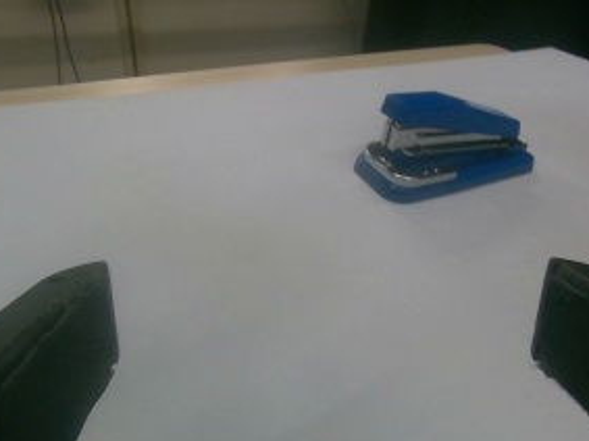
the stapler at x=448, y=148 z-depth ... 11.9in
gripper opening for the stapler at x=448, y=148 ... 2.7in
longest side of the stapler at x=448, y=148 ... 4.6in
